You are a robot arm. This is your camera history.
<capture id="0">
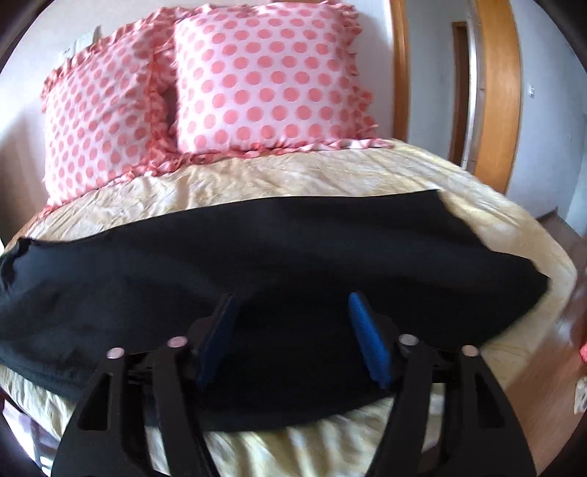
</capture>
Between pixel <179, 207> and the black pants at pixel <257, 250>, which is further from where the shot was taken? pixel <179, 207>
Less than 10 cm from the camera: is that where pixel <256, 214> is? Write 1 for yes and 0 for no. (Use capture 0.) 0
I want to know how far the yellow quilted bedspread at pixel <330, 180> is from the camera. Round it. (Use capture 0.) approximately 28 cm
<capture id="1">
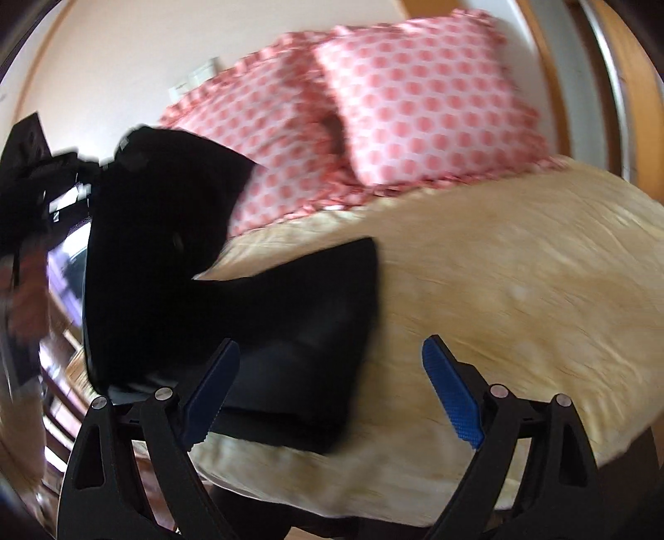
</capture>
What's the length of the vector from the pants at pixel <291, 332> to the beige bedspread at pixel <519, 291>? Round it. approximately 19 cm
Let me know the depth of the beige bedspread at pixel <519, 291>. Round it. approximately 16 cm
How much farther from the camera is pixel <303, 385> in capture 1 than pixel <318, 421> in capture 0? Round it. 9 cm
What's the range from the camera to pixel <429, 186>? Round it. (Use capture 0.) approximately 25 cm
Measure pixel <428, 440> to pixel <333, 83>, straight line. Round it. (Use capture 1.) approximately 59 cm
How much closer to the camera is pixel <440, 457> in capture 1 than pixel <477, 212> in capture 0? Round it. 11 cm
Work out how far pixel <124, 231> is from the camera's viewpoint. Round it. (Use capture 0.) approximately 17 cm
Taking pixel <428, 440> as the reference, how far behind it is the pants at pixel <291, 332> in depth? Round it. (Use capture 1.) approximately 11 cm
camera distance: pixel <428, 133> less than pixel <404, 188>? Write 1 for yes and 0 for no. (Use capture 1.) 1
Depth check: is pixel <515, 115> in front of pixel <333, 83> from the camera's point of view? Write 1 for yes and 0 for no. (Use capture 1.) 1
